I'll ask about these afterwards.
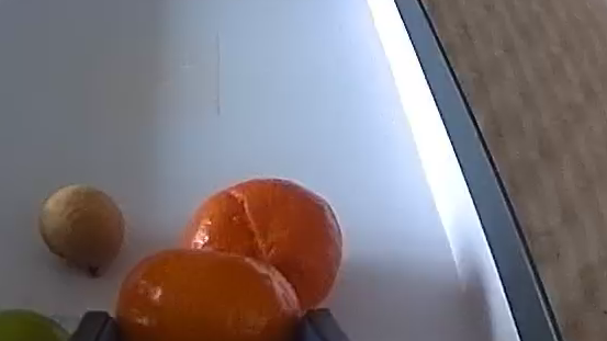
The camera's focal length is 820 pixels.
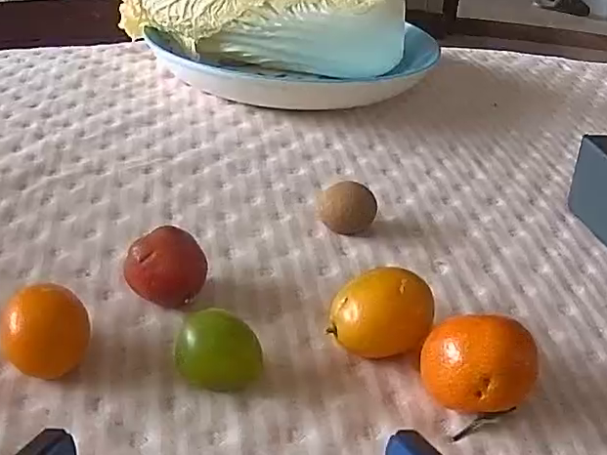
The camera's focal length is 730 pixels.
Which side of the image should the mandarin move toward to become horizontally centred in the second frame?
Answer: Left.
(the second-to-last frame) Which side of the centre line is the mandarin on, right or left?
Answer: Left.
